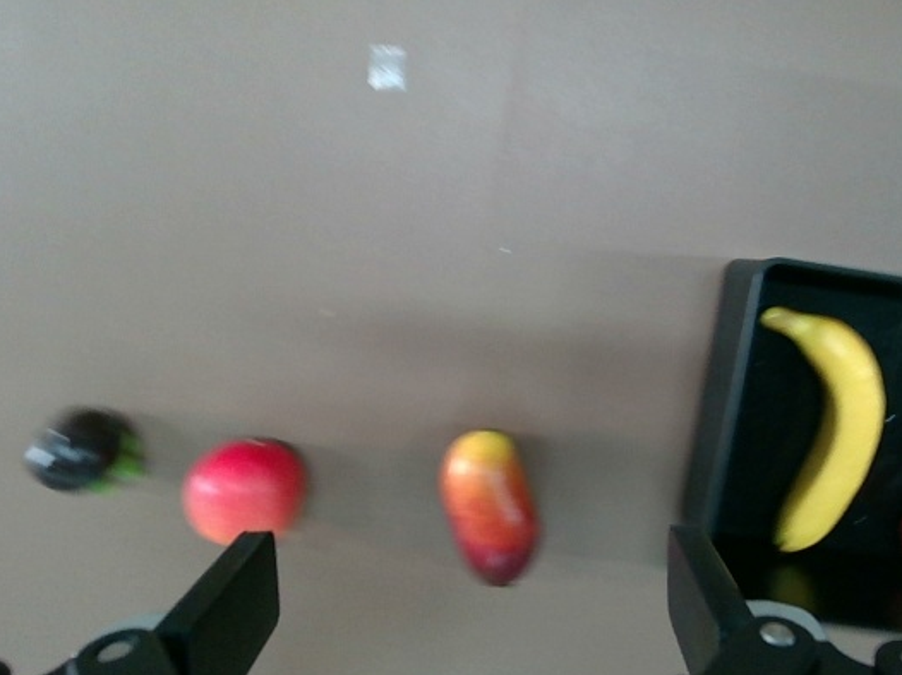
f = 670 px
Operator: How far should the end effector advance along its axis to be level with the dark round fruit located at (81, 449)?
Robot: 31.2 cm
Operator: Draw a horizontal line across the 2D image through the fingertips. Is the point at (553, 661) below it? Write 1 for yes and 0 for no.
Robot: 1
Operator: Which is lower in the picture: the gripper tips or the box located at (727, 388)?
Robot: the gripper tips
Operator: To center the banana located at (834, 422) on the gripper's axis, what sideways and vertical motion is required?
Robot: right by 24.8 cm, down by 6.5 cm
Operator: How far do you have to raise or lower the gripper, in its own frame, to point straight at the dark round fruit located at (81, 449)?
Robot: down by 8.1 cm
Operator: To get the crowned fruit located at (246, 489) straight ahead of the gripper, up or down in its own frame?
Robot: down
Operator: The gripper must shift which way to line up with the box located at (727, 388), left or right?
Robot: right
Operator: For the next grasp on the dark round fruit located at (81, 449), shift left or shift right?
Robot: left
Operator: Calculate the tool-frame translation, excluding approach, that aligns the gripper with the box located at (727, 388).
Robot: right by 14.8 cm, down by 2.5 cm
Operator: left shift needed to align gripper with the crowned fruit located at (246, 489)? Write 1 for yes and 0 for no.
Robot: 1
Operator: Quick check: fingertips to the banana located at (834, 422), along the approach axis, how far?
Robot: 33.1 cm
